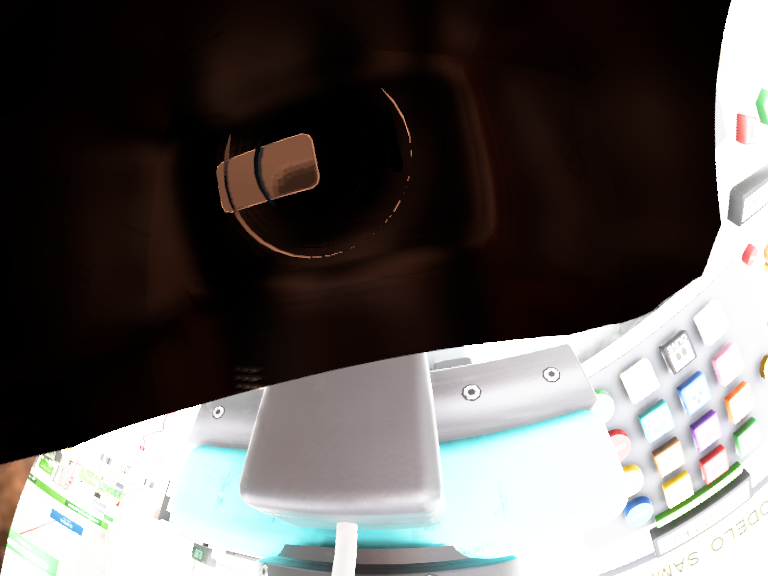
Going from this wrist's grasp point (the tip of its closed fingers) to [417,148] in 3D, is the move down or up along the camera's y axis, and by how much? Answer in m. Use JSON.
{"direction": "up", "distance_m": 0.019}

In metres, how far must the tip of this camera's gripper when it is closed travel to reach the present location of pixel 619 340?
0.27

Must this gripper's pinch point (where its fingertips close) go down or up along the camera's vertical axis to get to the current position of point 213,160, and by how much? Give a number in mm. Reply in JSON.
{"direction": "up", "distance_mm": 21}

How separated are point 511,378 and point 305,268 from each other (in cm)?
5.4

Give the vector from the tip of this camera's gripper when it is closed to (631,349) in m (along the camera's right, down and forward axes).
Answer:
(0.242, 0.069, 0.062)

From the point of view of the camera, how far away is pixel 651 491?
17.8 centimetres

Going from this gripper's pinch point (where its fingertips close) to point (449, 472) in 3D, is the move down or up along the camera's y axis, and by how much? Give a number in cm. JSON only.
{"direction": "down", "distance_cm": 4.5}

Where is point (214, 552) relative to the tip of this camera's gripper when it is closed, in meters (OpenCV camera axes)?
(-0.362, 0.573, 0.232)

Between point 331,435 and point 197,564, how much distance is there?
205.3 cm

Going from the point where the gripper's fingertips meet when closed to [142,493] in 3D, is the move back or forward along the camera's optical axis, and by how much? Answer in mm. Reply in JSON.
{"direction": "forward", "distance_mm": 1921}

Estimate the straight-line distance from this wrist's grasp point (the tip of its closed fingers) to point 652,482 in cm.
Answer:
36.1

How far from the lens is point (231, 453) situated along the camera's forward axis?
0.06m

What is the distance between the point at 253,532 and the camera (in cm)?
4.5

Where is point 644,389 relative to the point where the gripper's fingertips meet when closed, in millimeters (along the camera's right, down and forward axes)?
(244, 103, 37)

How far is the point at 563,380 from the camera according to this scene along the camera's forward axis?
0.202 ft

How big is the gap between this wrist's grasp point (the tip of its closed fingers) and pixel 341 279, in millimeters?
104

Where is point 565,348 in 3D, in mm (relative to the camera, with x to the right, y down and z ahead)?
(48, 16, 69)

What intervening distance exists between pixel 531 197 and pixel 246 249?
57mm

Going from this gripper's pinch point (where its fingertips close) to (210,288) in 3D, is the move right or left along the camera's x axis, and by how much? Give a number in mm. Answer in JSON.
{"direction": "left", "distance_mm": 40}

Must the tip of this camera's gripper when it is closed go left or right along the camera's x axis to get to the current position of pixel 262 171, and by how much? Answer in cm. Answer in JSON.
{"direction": "left", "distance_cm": 2.6}
